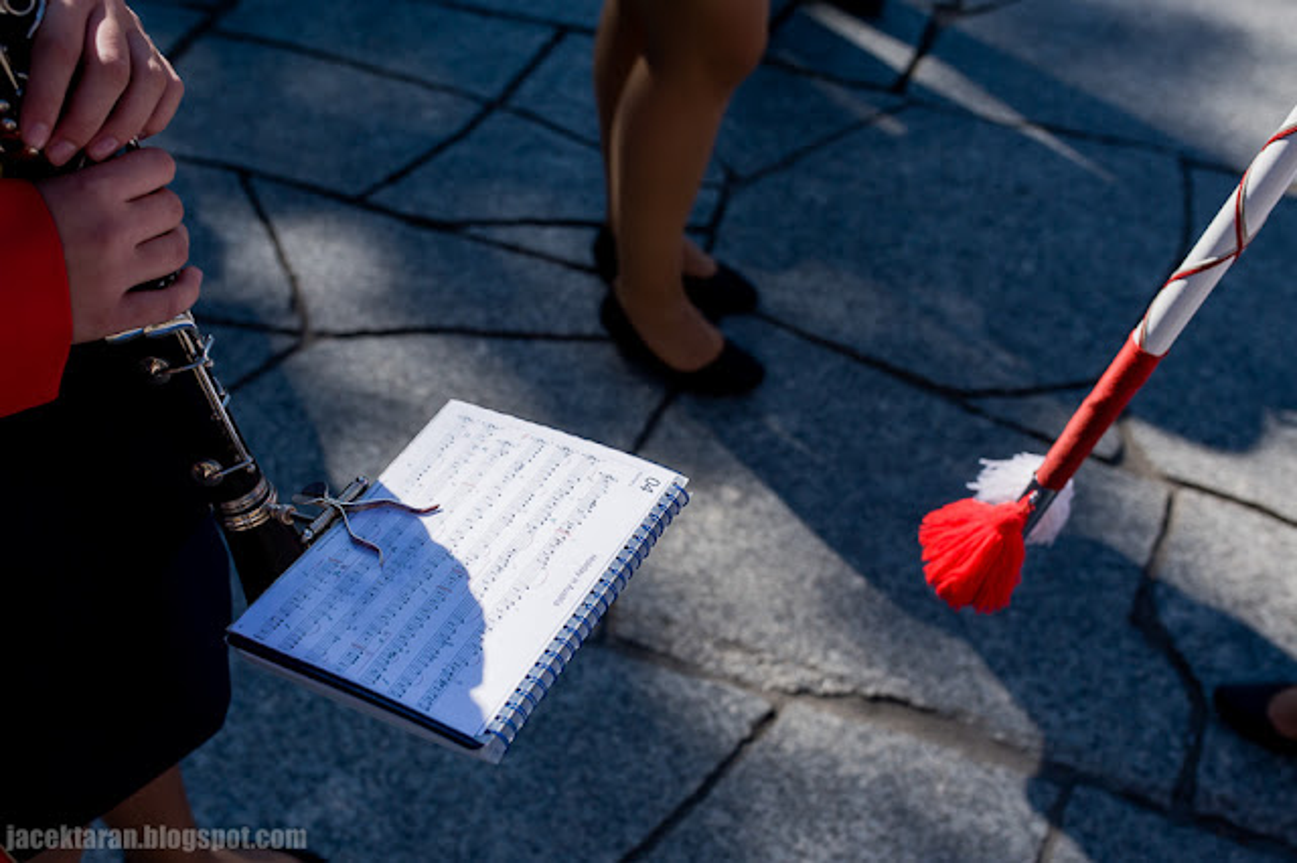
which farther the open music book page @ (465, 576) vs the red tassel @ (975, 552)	the red tassel
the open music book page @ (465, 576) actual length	24.9 centimetres
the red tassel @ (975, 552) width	7.9 centimetres
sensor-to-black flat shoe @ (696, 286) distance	168.9 centimetres
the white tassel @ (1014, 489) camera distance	114.3 centimetres
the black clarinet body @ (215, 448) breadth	3.7 centimetres
